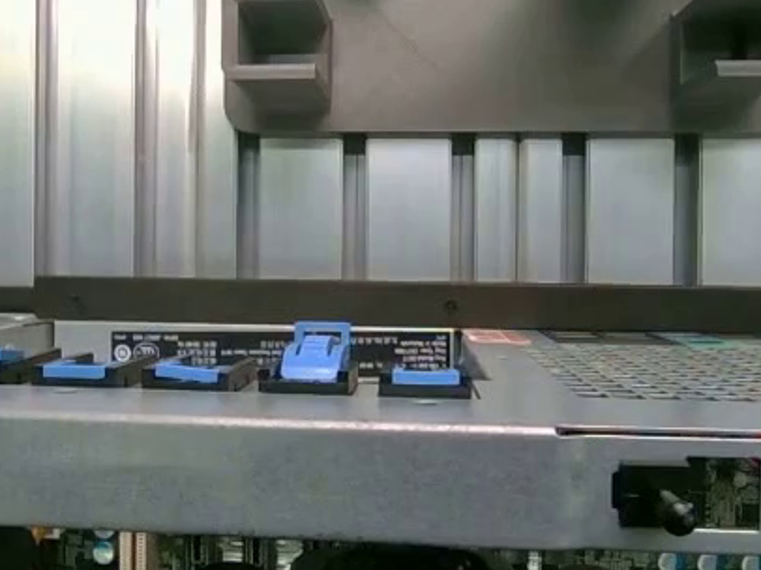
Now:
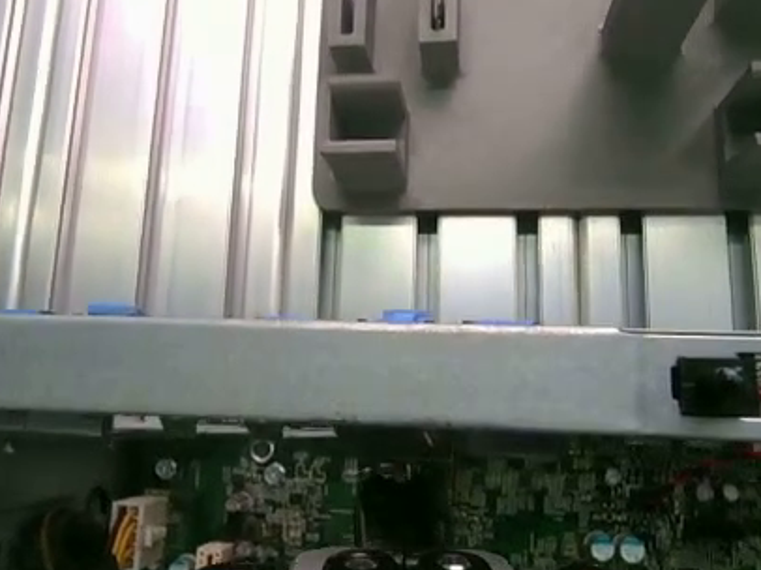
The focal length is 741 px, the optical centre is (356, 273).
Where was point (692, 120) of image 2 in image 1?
[646, 30]
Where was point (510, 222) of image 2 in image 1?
[445, 143]
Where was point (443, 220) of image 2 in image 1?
[371, 141]
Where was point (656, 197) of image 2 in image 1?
[604, 121]
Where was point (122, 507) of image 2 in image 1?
hidden
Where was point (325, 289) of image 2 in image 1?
[244, 221]
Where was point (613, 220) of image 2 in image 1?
[556, 141]
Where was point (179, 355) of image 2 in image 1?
[42, 458]
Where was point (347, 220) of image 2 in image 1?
[266, 142]
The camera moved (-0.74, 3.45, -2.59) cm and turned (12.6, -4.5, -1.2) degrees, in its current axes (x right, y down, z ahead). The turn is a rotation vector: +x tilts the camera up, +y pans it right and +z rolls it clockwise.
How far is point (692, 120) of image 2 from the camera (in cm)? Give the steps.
Same point in image 1: (646, 30)
Lens distortion: small
Without the rotation = (646, 30) rotated by (-12.6, 4.5, 1.2) degrees = (704, 202)
Parallax in y = 202 - 120 = 82 px
Pixels from centre = 202 - 273 = -71 px
Depth = (focal length · move down - pixels from centre · move ahead) / parallax = (741 · 3.45 - (-71) · (-2.59)) / 82 = (2556.45 - 183.89) / 82 = 2372.56 / 82 = 28.9 cm
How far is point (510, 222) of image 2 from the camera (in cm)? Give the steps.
Same point in image 1: (445, 143)
Lens distortion: small
Without the rotation = (445, 143) rotated by (-12.6, 4.5, 1.2) degrees = (504, 309)
Parallax in y = 309 - 222 = 87 px
Pixels from centre = 309 - 273 = 36 px
Depth = (focal length · move down - pixels from centre · move ahead) / parallax = (741 · 3.45 - 36 · (-2.59)) / 87 = (2556.45 - (-93.24)) / 87 = 2649.69 / 87 = 30.5 cm
